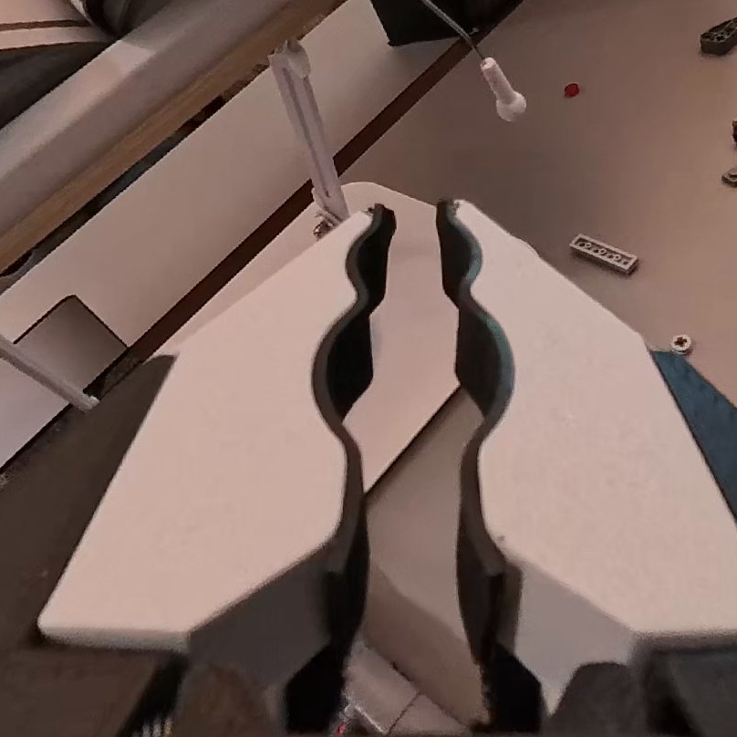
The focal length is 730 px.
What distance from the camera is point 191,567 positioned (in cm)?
7.2

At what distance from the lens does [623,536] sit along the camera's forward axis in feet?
0.236

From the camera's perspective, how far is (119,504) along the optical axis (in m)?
0.079

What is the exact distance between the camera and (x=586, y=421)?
0.274 feet

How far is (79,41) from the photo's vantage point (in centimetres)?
19.3

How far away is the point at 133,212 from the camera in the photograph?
52.1 cm

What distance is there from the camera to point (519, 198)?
363mm

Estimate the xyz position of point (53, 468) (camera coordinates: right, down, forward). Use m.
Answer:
(-0.033, 0.010, 0.083)

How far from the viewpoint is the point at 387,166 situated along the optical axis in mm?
427

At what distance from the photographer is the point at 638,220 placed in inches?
12.66
